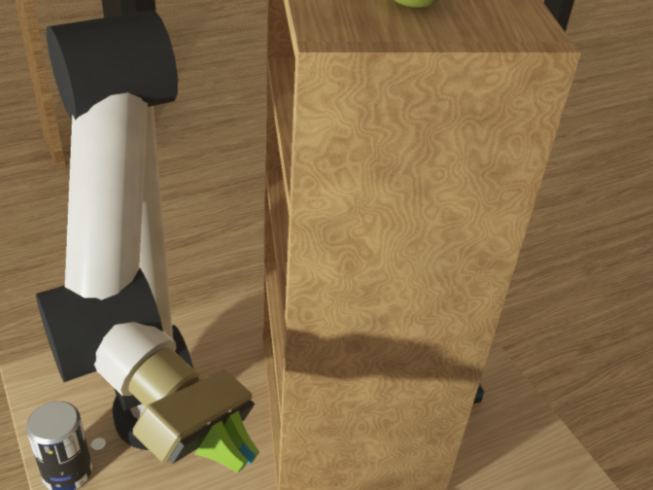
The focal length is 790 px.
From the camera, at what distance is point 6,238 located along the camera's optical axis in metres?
2.63

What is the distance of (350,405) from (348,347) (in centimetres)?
10.8

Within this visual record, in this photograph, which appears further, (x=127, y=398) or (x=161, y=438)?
(x=127, y=398)

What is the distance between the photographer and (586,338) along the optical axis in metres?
2.45

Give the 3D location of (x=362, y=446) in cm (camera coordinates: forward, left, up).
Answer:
(100.1, -4.6, -25.6)

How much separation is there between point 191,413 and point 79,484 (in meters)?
0.45

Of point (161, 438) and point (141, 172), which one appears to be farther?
point (141, 172)

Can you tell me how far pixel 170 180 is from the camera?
9.546ft

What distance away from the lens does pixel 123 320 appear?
75.3 centimetres

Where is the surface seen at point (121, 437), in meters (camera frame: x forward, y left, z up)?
(1.136, 0.291, -0.273)

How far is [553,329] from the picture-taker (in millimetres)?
2475

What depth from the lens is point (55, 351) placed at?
73.8 cm

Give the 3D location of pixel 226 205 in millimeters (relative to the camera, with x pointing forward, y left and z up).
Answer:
(2823, 354, 140)

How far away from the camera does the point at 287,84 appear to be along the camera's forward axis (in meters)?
0.90

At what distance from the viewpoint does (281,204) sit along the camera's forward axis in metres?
1.00

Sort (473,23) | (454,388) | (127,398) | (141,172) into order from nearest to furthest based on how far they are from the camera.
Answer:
(473,23)
(141,172)
(454,388)
(127,398)

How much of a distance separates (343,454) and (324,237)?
1.235ft

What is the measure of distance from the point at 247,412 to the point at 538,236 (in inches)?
86.52

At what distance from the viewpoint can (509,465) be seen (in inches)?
45.26

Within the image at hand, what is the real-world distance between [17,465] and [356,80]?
173.7 centimetres

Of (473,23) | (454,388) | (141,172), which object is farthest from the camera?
(454,388)

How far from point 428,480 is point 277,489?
20.9 centimetres
